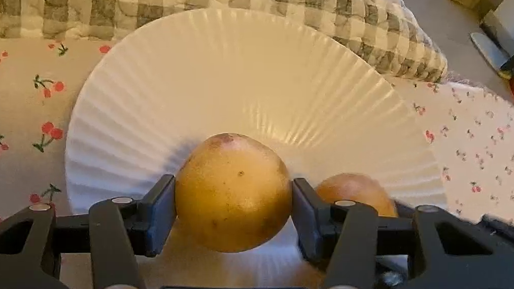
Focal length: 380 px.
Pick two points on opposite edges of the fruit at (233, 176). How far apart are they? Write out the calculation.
True size ~ 4.7 cm
Opposite edges: (233, 134), (233, 252)
Size in the image = 252 - 134 = 118 px
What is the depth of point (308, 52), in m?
0.24
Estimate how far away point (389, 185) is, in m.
0.21
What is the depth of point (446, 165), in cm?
29.7
